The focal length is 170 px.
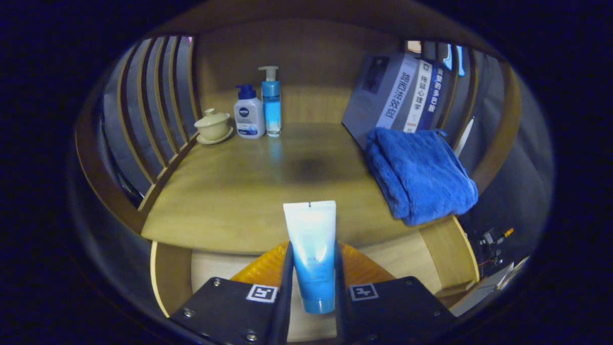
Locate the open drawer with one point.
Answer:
(444, 246)

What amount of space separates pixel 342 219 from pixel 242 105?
295 millimetres

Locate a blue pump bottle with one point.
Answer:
(271, 102)

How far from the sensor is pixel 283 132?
14.97 inches

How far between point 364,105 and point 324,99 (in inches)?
4.38

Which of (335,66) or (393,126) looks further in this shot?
(335,66)

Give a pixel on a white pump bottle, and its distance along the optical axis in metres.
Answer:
(249, 112), 0.301 metres

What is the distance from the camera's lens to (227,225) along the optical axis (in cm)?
17.5

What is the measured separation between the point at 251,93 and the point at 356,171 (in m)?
0.264

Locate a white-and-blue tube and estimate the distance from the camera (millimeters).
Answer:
(311, 246), 114 millimeters

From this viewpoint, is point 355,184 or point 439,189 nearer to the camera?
point 439,189

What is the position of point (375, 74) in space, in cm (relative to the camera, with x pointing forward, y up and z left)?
(27.1, 24.4, -14.1)

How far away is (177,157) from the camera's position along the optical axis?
10.33 inches

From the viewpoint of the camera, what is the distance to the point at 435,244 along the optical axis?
230 mm

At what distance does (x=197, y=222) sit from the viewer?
0.172 meters

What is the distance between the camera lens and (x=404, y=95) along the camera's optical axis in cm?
23.1

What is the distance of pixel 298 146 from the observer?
12.89 inches

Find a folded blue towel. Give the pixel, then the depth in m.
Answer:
(418, 175), 0.175 m

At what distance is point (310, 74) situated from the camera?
331 mm

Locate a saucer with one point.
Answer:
(225, 137)

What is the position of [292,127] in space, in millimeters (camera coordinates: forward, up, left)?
(403, 129, 37)

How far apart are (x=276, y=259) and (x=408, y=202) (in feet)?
0.528

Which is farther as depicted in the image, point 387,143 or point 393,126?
point 393,126
